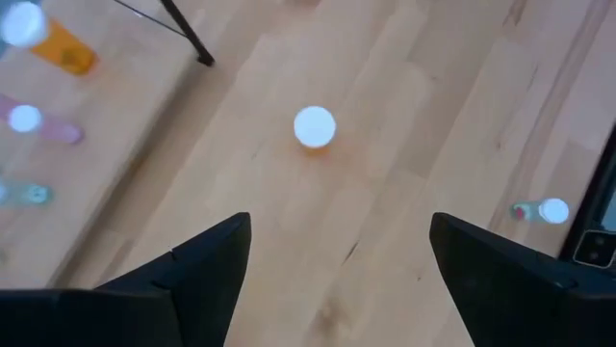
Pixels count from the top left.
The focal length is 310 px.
| the white cap @ (x=315, y=123) offset left or right of the jaws (centimeters) | left: 0.6 |
| alignment offset from the tool axis to the pink bottle @ (x=24, y=119) (centimeters) | left: 28.1, then up: 0.7 |
| axial distance tip to the white cap @ (x=315, y=123) (centimeters) | 23.6 |
| the pink bottle @ (x=24, y=119) forward distance from tips along the approach axis (centimeters) | 19.5 |
